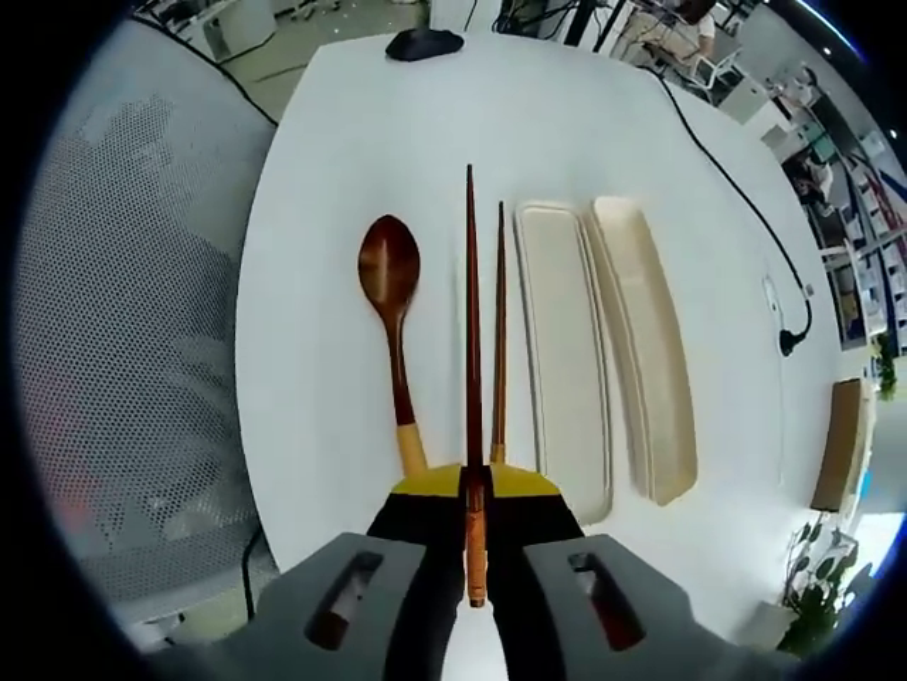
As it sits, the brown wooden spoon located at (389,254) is 1.8 cm tall.
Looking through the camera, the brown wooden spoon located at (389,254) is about 17.7 cm away.
